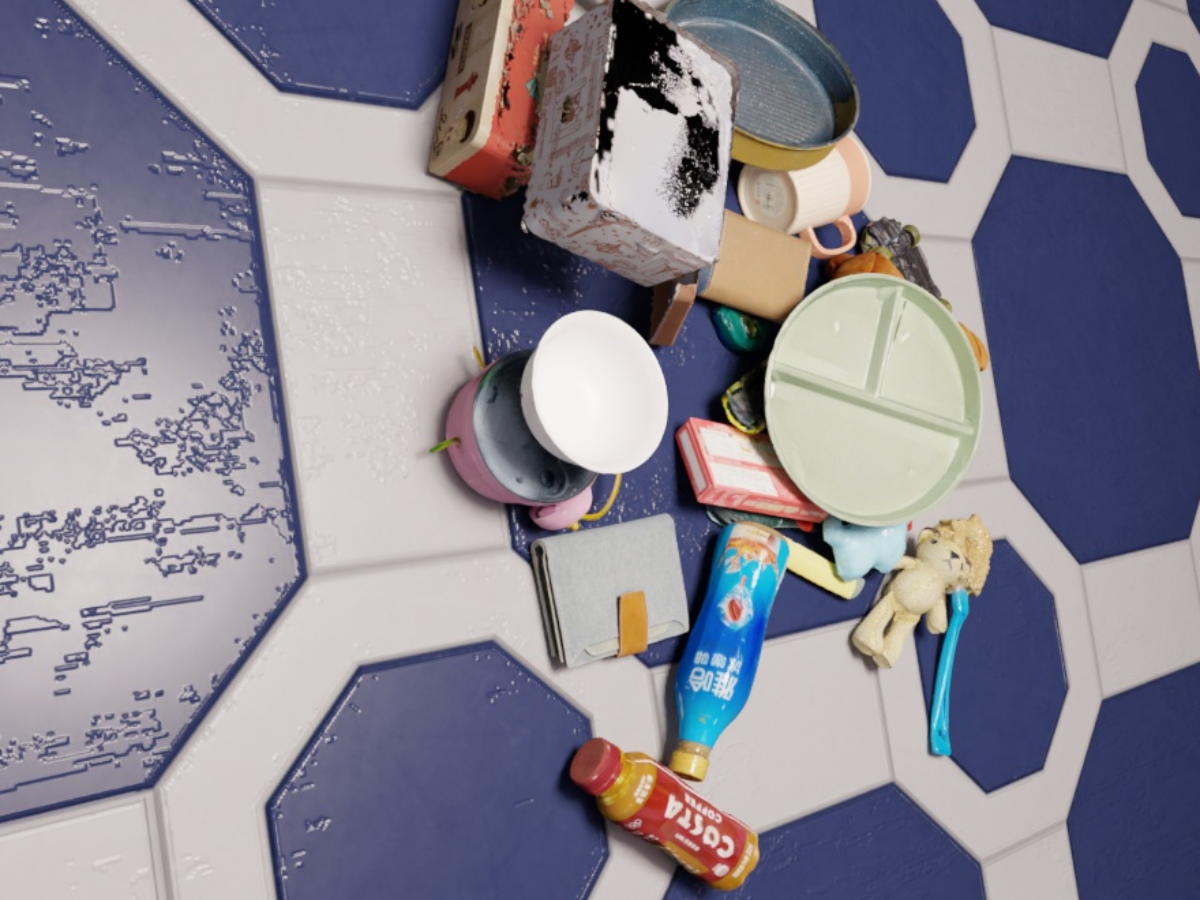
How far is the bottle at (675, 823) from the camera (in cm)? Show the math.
Edges: (575, 753), (754, 869)
True size parallel to the image plane ≈ 16.8 cm
Apparent size = √((754 - 575)² + (869 - 753)²) = 213 px
Focal length ≈ 1250 px
Distance = focal length · true size / apparent size = 1250 · 16.8 / 213 = 98.6 cm
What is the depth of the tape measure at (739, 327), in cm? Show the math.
Edges: (711, 317), (772, 338)
True size parallel to the image plane ≈ 5.9 cm
Apparent size = √((772 - 711)² + (338 - 317)²) = 65 px
Distance = focal length · true size / apparent size = 1250 · 5.9 / 65 = 113.5 cm
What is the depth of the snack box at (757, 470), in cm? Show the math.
Edges: (676, 431), (825, 517)
True size parallel to the image plane ≈ 15.4 cm
Apparent size = √((825 - 676)² + (517 - 431)²) = 172 px
Distance = focal length · true size / apparent size = 1250 · 15.4 / 172 = 111.9 cm
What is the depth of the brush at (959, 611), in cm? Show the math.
Edges: (957, 518), (951, 753)
True size parallel to the image plane ≈ 24.2 cm
Apparent size = √((957 - 951)² + (753 - 518)²) = 235 px
Distance = focal length · true size / apparent size = 1250 · 24.2 / 235 = 128.7 cm
